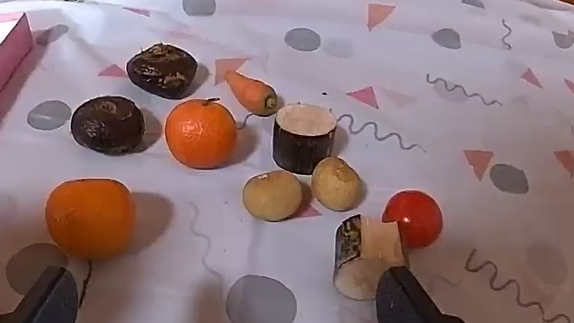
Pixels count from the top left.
width of the dark round fruit at pixel <108, 125>? No need to be exact. Reply in plain English.
A grasp on the dark round fruit at pixel <108, 125> requires a jaw opening of about 44 mm.
Which object lies further away from the lens, the red tomato at pixel <412, 218> or the small carrot at pixel <252, 88>? Reply in plain English.
Comparing the red tomato at pixel <412, 218> with the small carrot at pixel <252, 88>, the object at greater depth is the small carrot.
Guess how far the dark round fruit at pixel <108, 125> is from the lens. No need to be exact. Reply in plain English.
Relative to the camera, the dark round fruit at pixel <108, 125> sits at a depth of 239 mm.
